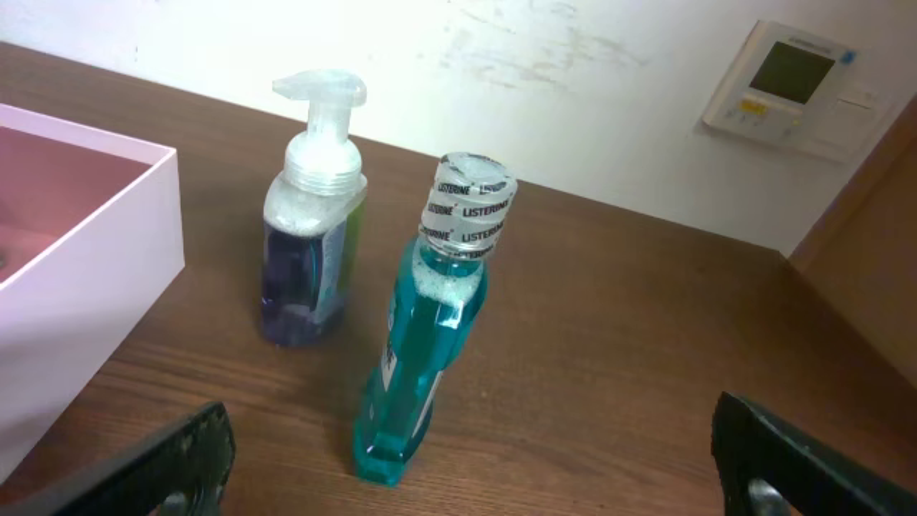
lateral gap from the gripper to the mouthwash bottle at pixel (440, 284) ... left by 0.6 cm
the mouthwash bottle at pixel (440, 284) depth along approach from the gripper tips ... 8.6 cm
